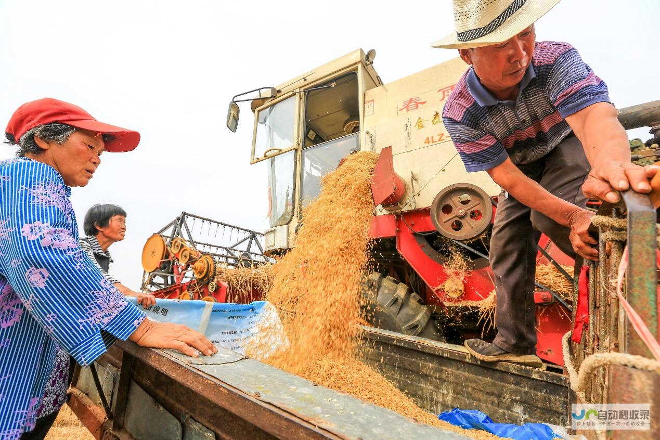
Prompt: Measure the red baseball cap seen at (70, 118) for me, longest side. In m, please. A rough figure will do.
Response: 0.3

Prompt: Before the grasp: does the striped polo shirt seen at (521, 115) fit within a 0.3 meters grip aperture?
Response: no

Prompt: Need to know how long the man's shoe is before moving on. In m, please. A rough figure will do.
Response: 0.3

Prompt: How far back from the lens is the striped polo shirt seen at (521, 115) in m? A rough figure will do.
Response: 1.2

